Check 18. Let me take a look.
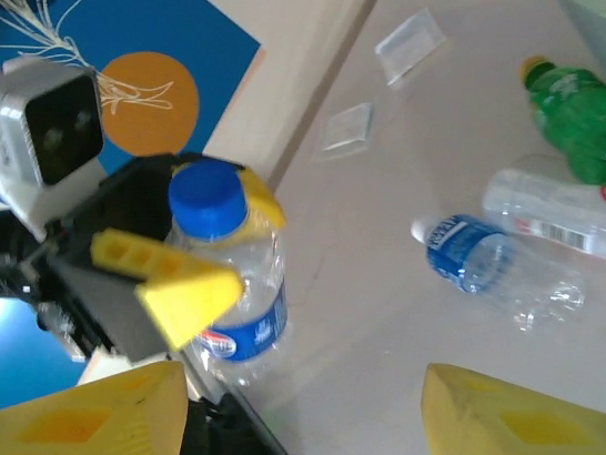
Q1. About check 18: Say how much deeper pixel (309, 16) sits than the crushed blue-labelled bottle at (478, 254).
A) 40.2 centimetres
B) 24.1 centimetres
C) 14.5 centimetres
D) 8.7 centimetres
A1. A

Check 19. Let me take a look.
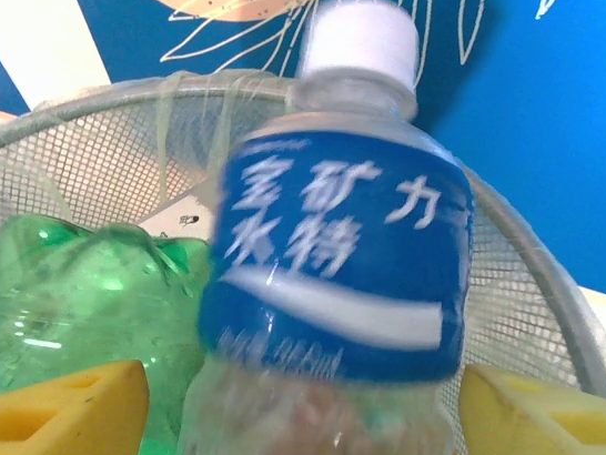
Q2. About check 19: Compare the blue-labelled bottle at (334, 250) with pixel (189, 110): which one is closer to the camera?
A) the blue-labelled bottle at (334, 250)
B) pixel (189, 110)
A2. A

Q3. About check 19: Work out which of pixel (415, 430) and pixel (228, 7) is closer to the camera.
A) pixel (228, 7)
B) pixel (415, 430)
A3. B

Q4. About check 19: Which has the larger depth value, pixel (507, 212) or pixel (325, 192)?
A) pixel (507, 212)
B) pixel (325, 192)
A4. A

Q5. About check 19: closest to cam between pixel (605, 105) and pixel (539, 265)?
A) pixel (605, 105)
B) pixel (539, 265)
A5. B

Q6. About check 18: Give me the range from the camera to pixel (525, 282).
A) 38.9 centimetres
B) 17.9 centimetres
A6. A

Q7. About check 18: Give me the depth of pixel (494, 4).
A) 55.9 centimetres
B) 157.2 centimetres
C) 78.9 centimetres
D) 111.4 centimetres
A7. A

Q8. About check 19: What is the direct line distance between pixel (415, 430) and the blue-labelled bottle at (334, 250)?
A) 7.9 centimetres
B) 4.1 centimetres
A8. B

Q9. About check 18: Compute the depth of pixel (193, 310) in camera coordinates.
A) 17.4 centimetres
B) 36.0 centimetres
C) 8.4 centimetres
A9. A

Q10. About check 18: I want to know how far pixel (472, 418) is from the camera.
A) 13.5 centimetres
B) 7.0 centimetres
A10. B

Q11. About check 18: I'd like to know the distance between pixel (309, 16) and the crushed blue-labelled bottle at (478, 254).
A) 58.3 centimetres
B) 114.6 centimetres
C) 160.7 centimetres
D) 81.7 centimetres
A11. A

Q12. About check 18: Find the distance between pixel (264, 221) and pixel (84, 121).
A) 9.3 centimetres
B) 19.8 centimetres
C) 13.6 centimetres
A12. A

